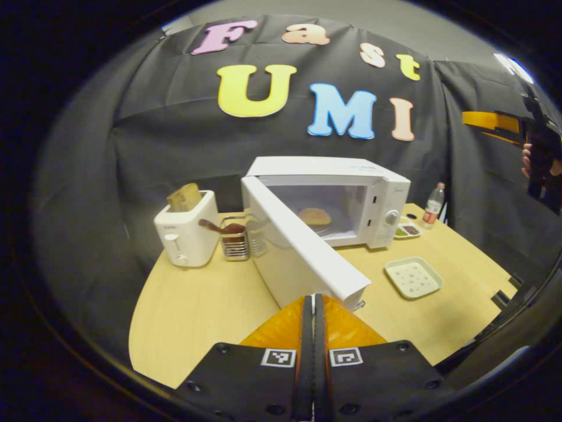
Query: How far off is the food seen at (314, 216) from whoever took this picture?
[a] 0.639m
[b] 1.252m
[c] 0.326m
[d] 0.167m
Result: [a] 0.639m
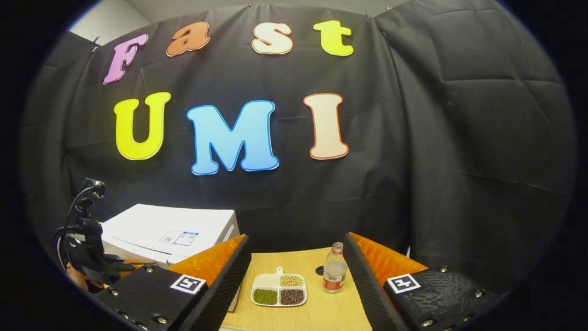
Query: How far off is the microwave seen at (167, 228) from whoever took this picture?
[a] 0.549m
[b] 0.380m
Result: [b] 0.380m
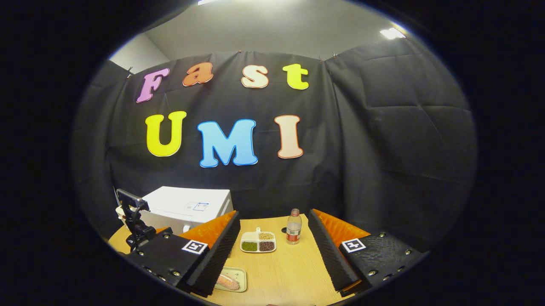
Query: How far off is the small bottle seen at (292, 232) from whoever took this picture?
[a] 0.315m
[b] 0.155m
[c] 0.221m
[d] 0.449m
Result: [d] 0.449m
